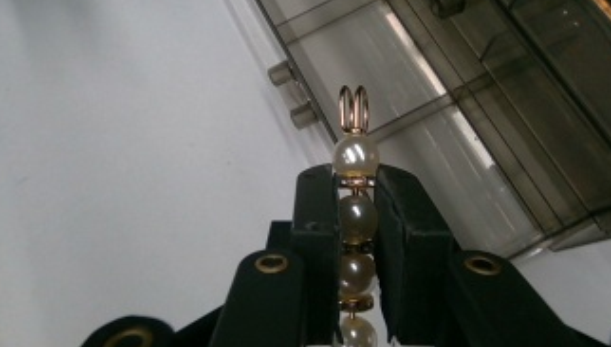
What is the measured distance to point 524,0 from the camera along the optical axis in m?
0.13

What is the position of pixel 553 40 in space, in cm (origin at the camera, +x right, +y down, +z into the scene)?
(7.8, -4.2, 12.7)

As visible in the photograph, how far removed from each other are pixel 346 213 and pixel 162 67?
0.590ft

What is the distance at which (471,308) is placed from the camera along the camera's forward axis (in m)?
0.06

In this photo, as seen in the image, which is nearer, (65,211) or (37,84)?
(65,211)

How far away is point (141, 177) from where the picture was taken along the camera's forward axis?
8.21 inches

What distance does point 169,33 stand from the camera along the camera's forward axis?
0.23 meters

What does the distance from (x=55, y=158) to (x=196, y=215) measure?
0.276ft

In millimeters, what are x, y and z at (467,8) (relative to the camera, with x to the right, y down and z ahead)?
(64, -65, 160)

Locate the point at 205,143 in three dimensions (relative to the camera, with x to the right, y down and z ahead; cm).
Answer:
(-5.1, -1.6, 21.1)

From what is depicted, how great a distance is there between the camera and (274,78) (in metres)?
0.20

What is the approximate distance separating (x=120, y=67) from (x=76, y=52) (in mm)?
30

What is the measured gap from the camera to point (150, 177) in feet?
0.68

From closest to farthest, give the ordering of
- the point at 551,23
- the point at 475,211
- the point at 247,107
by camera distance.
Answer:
the point at 551,23, the point at 475,211, the point at 247,107

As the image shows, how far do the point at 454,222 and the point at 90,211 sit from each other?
0.18m

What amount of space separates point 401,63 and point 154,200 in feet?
0.47

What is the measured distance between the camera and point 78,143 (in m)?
0.22

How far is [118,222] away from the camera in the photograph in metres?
0.20

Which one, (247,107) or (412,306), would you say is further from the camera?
(247,107)

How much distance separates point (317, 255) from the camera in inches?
2.69

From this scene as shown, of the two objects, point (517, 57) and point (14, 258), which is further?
point (14, 258)

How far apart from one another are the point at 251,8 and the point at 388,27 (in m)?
0.08

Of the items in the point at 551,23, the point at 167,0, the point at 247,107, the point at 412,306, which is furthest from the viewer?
the point at 167,0
